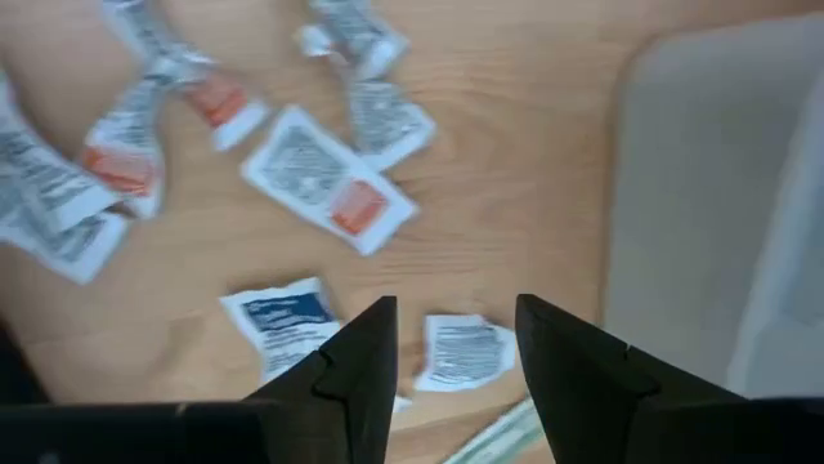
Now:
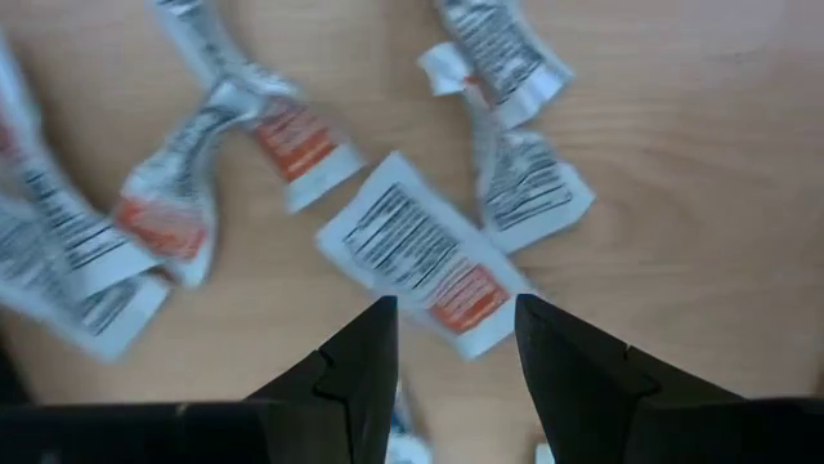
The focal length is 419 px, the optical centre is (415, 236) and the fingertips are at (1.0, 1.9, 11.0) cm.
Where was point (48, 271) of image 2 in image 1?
[27, 212]
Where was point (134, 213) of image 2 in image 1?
[96, 159]
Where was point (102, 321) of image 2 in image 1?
[76, 251]
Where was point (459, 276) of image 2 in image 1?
[350, 191]
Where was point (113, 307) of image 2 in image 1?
[85, 239]
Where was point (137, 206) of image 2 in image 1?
[98, 154]
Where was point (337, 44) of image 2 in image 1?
[240, 27]
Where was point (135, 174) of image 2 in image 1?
[96, 128]
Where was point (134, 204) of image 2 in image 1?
[96, 152]
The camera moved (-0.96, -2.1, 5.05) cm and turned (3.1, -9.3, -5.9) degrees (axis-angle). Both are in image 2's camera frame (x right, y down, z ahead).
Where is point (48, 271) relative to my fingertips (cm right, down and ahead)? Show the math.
In image 1: (27, 212)
Lens distortion: small
With the camera's turn undone = (27, 212) rotated by (-3.1, 9.3, 5.9) degrees = (141, 205)
Shift in x = 141 - 48 = 93 px
Pixels from centre = 141 - 415 = -274 px
Depth = (focal length * move right - pixels from centre * move ahead) / shift = (419 * (-0.96) - (-274) * 5.05) / 93 = (-402.24 - (-1383.7)) / 93 = 981.46 / 93 = 10.6 cm
Right of the camera: about -9.5 cm
Down from the camera: about 0.9 cm
Offset = (right, down, depth) - fingertips = (-9.5, 0.9, 10.6) - (1.0, 1.9, 11.0) = (-10.5, -1.0, -0.4) cm
Would the fingertips close on that exact spot? no
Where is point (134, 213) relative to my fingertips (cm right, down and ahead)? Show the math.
In image 1: (96, 159)
Lens distortion: small
With the camera's turn undone = (96, 159) rotated by (-3.1, 9.3, 5.9) degrees = (202, 163)
Shift in x = 202 - 134 = 68 px
Pixels from centre = 202 - 415 = -213 px
Depth = (focal length * move right - pixels from centre * move ahead) / shift = (419 * (-0.96) - (-213) * 5.05) / 68 = (-402.24 - (-1075.65)) / 68 = 673.41 / 68 = 9.9 cm
Right of the camera = (x - centre x) * depth / focal length = (134 - 415) * 9.9 / 419 = -6.6 cm
Down from the camera = (y - centre y) * depth / focal length = (213 - 236) * 9.9 / 419 = -0.5 cm
Offset = (right, down, depth) - fingertips = (-6.6, -0.5, 9.9) - (1.0, 1.9, 11.0) = (-7.6, -2.4, -1.1) cm
Would the fingertips close on that exact spot? no
